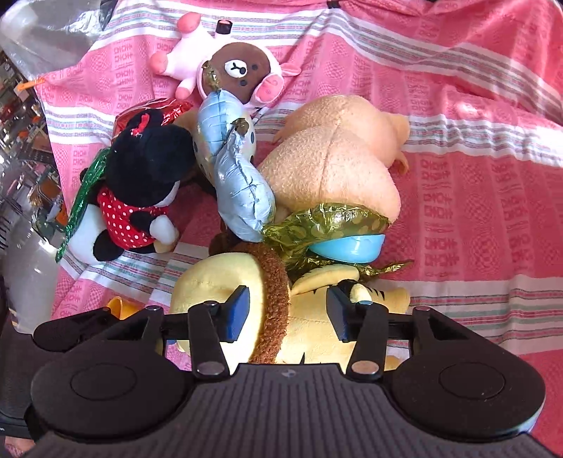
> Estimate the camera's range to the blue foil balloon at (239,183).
18.3 cm
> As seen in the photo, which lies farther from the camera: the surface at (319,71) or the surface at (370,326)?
The surface at (319,71)
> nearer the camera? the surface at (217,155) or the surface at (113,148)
The surface at (217,155)
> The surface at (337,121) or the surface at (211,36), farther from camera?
The surface at (211,36)
